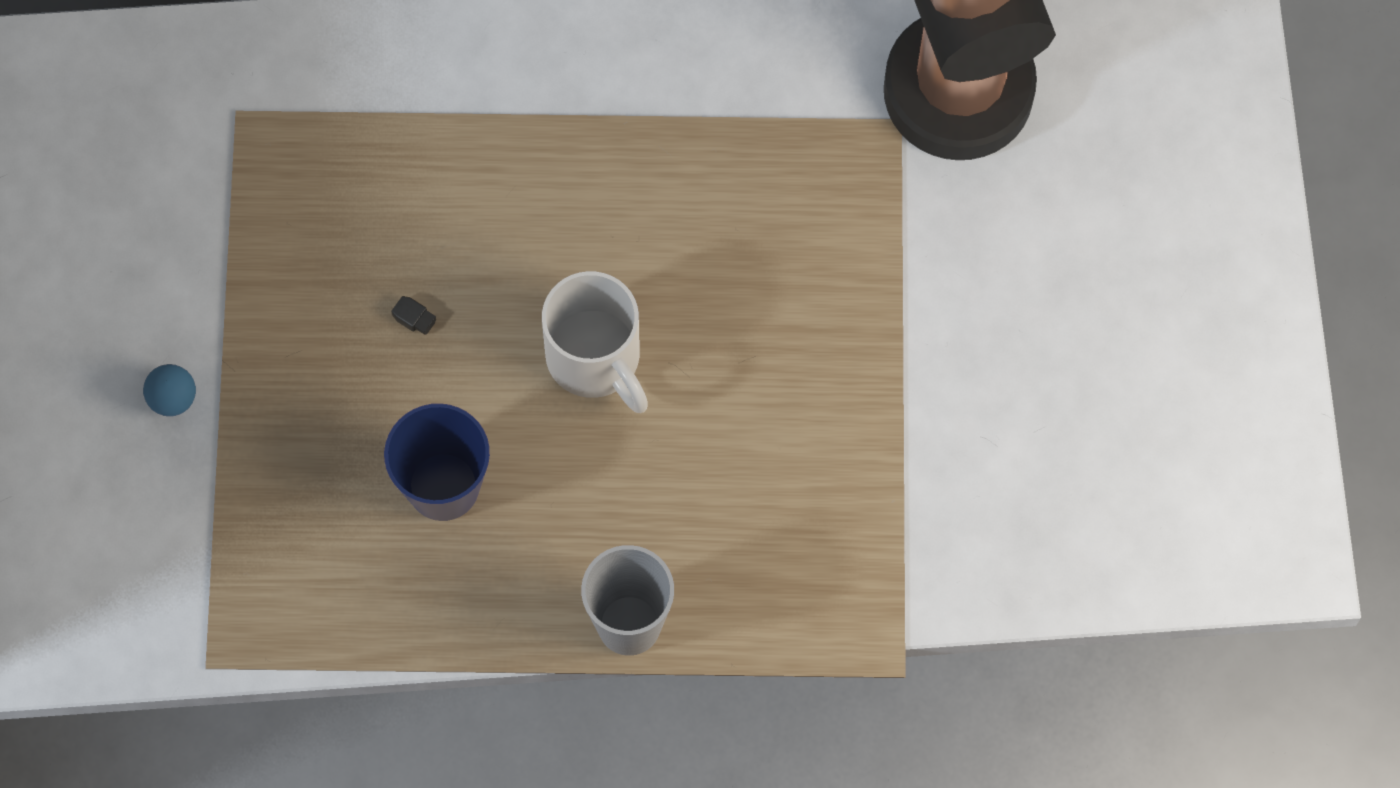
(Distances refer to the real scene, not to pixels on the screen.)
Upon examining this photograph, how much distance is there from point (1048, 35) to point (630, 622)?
0.534m

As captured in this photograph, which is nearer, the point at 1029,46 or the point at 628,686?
the point at 1029,46

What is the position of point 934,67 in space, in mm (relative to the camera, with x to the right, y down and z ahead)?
(178, -247, 2836)

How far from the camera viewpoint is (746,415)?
9.366ft

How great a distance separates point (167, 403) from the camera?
2822mm

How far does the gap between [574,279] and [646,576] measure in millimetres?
231

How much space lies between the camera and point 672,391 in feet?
9.385

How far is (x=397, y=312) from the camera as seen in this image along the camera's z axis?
9.398 feet

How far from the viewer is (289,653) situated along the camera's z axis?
9.165 feet

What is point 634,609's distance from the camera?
2802mm

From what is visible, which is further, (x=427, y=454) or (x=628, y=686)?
(x=628, y=686)

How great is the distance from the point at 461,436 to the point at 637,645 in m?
0.209

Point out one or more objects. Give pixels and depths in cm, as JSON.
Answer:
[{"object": "cup", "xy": [628, 597], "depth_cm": 280.5}]

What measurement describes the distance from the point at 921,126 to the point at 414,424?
46.0 cm

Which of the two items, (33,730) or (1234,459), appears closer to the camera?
(1234,459)

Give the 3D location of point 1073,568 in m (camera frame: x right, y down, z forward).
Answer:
(0.281, 0.131, 2.822)

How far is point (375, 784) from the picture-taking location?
3.379 meters

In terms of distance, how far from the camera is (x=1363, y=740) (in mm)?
3398
